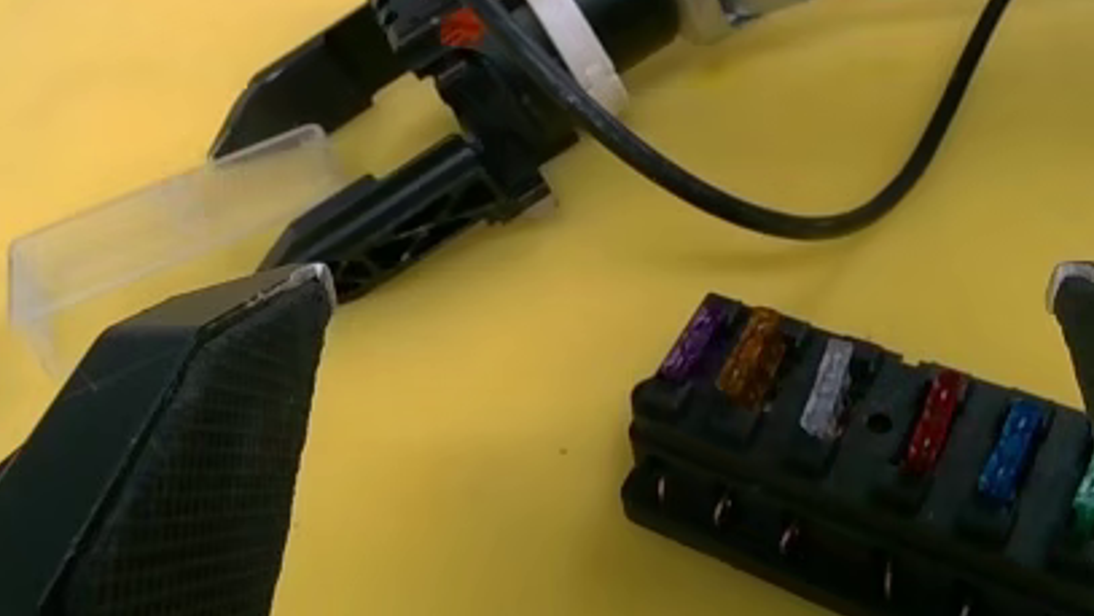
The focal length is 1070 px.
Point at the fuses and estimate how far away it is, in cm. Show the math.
Pixel: (877, 394)
Edge pixels: (847, 613), (955, 370)
Size in the image = sqrt((955 - 847)^2 + (613 - 370)^2) = 266 px
Actual size: about 4.7 cm
Depth = focal length * actual size / size in the image = 1070 * 4.7 / 266 = 18.9 cm
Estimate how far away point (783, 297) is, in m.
0.253
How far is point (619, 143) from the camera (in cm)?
22.9
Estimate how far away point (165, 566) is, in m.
0.066
